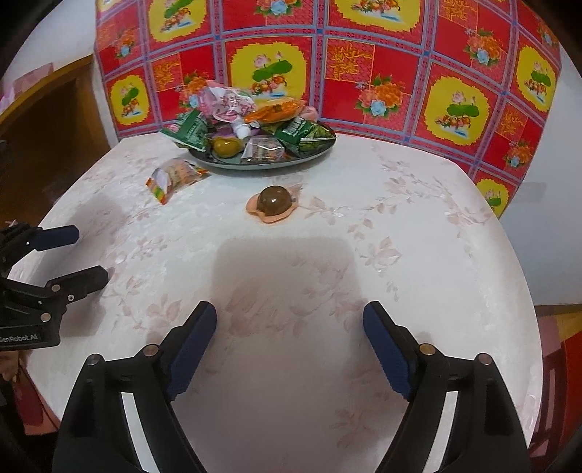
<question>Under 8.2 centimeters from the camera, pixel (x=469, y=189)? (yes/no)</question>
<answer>No</answer>
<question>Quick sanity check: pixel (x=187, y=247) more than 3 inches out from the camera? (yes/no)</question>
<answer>Yes</answer>
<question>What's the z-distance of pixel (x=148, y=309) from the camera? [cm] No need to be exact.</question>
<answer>Roughly 12 centimeters.</answer>
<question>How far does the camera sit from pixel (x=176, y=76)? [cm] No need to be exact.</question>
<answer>Pixel (x=176, y=76) sits about 26 centimeters away.</answer>
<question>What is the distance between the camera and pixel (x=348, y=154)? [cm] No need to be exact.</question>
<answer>About 24 centimeters from the camera.</answer>
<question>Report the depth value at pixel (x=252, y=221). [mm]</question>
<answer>It's about 168 millimeters away.</answer>
